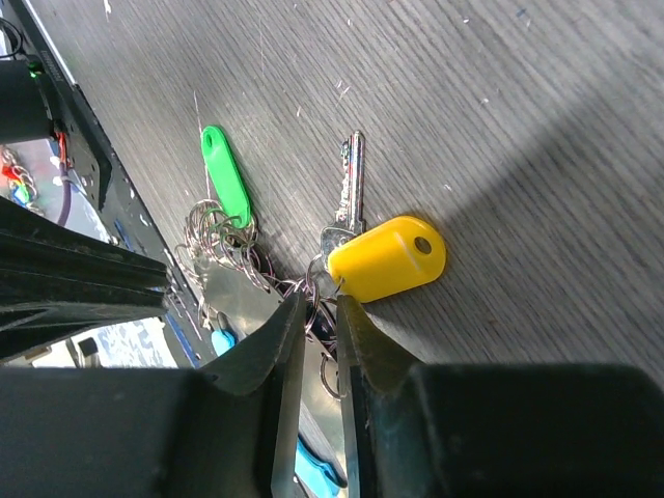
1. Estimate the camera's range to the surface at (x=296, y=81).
Roughly 13.6 cm
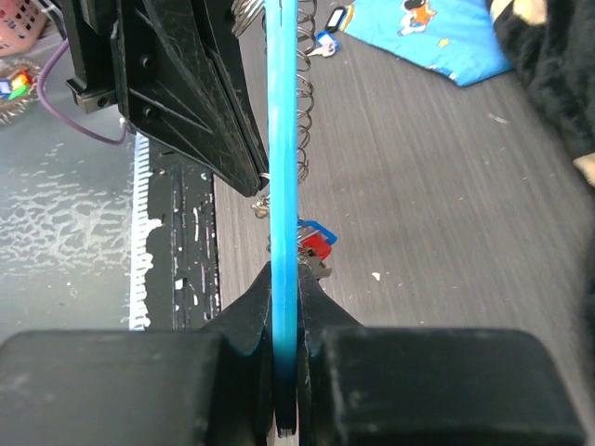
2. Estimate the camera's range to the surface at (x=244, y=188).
Roughly 19.2 cm
